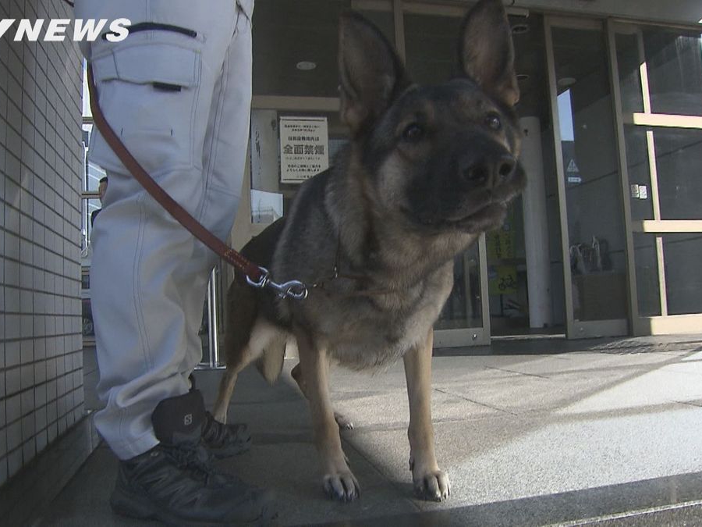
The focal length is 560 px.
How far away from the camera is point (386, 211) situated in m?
2.05

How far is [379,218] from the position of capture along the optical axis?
2.08 metres

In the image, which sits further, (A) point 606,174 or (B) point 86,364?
(A) point 606,174

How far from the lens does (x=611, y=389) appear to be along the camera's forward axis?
3.48 meters

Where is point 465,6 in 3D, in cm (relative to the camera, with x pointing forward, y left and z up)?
(699, -142, 318)

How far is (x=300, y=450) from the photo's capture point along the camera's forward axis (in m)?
2.39

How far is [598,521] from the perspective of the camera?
1.47m

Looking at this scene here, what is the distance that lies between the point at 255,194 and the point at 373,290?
4.48 meters

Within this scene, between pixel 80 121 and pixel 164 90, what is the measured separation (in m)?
1.61

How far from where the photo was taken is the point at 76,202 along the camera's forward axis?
9.32 feet

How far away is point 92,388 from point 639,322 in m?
6.34

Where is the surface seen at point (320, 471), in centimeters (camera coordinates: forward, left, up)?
(207, 11, -76)

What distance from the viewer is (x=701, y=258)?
7427mm

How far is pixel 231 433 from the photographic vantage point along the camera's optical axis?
2.39m

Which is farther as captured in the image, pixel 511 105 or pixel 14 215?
pixel 511 105

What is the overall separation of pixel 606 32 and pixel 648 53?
0.74 metres

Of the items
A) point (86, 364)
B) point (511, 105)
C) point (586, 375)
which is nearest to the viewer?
point (511, 105)

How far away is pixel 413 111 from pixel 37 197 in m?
1.48

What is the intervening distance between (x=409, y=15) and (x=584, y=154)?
3158mm

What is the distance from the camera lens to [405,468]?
7.01ft

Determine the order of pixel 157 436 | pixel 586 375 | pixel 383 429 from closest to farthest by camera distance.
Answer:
pixel 157 436, pixel 383 429, pixel 586 375

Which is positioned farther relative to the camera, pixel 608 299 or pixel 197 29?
pixel 608 299

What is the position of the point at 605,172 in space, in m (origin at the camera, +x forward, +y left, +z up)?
(7.67, -3.48, 1.23)
